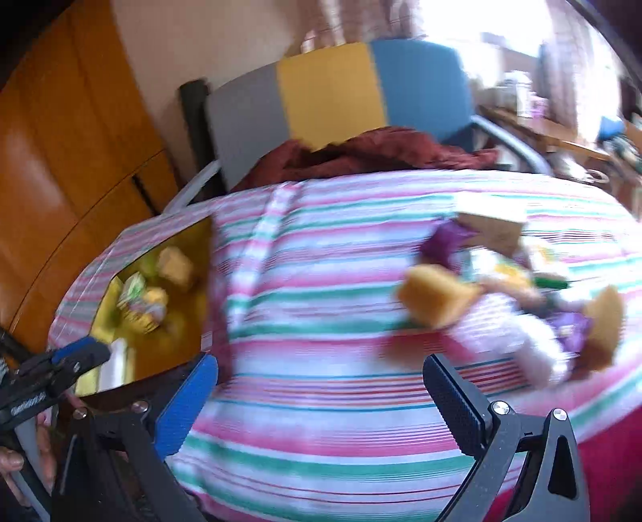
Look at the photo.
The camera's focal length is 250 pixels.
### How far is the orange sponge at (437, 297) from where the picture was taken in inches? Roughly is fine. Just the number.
7

